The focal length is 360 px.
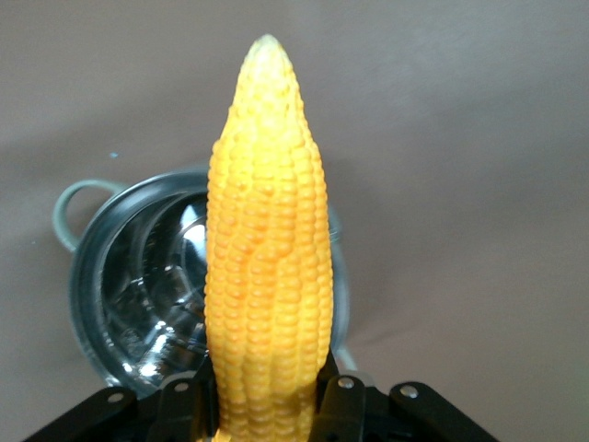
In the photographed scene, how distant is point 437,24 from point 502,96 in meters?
0.106

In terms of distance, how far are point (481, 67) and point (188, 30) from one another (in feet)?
1.042

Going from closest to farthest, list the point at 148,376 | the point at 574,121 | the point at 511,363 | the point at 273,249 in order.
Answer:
the point at 273,249, the point at 148,376, the point at 574,121, the point at 511,363

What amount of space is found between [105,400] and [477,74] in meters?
0.431

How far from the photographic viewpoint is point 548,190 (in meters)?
0.407

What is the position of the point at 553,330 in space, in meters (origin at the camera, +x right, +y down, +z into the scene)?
(0.322, 0.135, 0.442)

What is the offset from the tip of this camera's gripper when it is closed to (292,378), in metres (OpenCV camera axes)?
(0.009, -0.008, -0.046)

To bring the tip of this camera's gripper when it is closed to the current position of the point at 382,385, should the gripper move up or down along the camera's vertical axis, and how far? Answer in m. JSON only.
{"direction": "down", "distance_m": 0.150}

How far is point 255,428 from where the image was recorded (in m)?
0.120

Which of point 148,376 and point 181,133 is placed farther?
point 181,133

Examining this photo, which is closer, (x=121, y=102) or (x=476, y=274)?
(x=121, y=102)

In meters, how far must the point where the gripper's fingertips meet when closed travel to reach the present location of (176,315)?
0.246

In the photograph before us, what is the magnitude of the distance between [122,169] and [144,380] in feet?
0.755

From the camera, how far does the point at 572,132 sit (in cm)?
39.3

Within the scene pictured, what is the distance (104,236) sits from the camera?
28.8 centimetres

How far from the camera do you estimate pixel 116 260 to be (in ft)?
1.036

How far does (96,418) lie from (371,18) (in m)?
0.407

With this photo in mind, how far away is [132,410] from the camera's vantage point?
0.107 m

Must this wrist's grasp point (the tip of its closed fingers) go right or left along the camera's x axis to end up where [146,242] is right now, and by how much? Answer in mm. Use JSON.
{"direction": "left", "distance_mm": 134}

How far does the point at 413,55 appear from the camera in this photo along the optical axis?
0.379 meters

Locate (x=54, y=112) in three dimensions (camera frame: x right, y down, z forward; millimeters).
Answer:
(-272, -123, 397)

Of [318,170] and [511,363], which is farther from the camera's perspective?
[511,363]

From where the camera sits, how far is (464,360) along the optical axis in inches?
17.80

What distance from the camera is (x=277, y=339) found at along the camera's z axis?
4.52 inches

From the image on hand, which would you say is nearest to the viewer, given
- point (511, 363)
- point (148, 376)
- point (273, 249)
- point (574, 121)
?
point (273, 249)

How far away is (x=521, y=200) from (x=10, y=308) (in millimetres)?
638

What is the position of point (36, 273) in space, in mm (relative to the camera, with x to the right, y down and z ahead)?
(-322, 64, 436)
